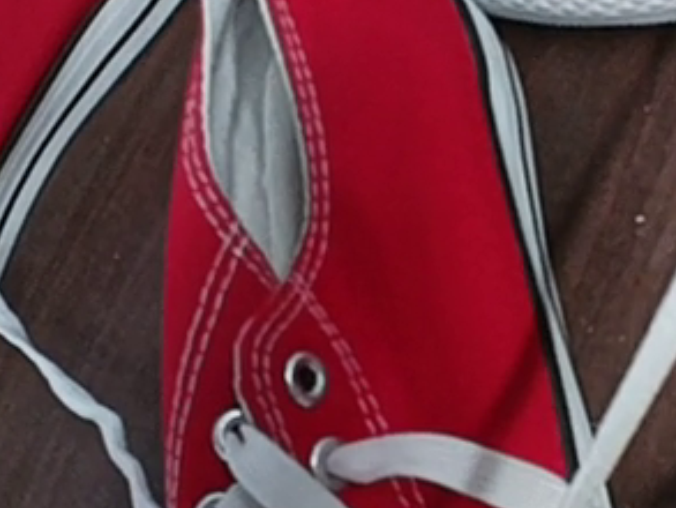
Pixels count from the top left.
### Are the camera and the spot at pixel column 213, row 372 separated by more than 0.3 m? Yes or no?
no

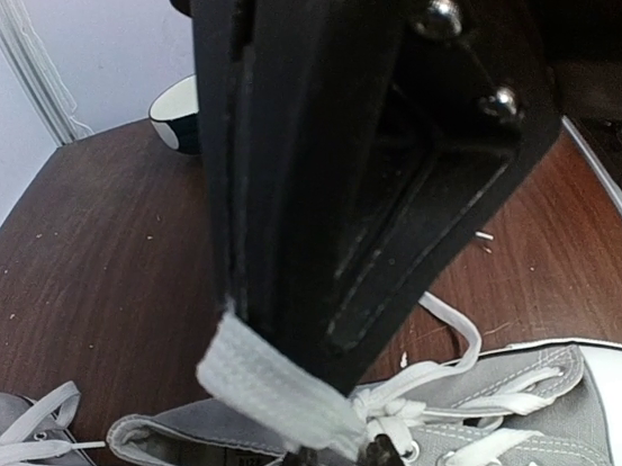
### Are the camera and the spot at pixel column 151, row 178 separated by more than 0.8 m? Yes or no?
no

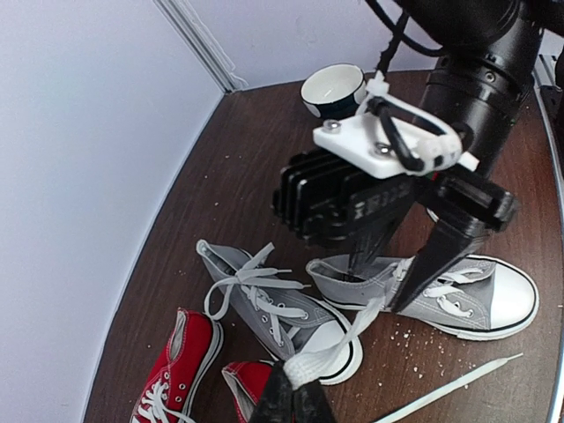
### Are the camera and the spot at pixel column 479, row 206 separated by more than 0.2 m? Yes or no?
no

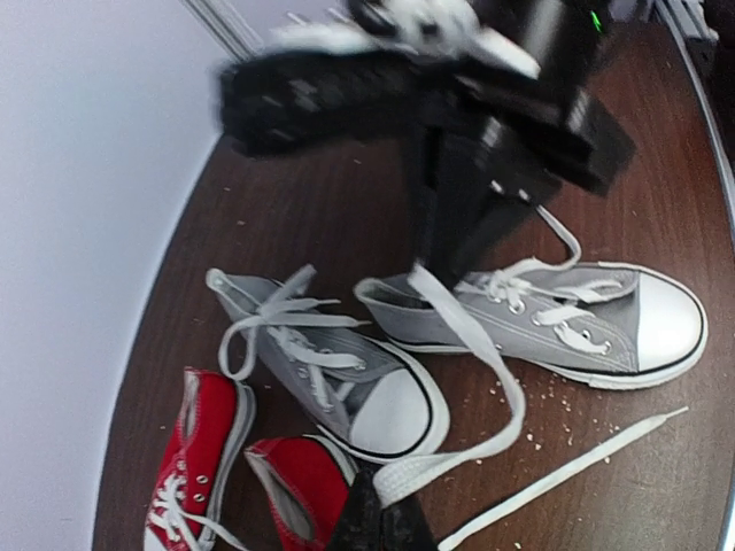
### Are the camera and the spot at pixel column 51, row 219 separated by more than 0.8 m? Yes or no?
no

